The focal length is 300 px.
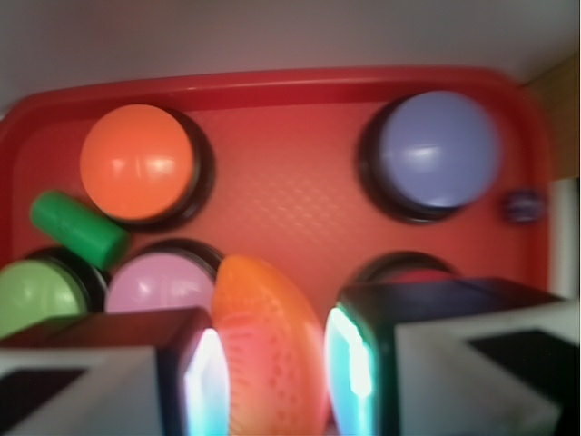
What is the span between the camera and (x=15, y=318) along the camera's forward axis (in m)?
0.172

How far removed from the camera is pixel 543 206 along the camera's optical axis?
186mm

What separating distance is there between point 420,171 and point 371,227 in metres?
0.050

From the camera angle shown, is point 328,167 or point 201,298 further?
point 328,167

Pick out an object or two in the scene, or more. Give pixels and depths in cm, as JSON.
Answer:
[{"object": "orange button", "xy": [138, 163], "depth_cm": 17.2}]

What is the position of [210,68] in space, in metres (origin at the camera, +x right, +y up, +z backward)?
(-0.043, 0.100, -0.191)

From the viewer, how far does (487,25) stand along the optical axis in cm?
15.5

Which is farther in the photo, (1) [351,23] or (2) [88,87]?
(2) [88,87]

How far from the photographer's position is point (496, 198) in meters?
0.207

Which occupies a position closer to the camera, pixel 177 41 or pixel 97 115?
pixel 177 41

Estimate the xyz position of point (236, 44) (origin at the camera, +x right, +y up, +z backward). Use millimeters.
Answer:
(-23, 104, -171)

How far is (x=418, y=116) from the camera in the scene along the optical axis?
0.175m

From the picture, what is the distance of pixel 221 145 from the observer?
208 mm

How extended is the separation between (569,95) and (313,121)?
171mm

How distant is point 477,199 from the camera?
206mm

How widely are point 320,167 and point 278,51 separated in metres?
0.078

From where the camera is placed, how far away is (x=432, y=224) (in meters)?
0.205

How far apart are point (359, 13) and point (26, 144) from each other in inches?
9.53
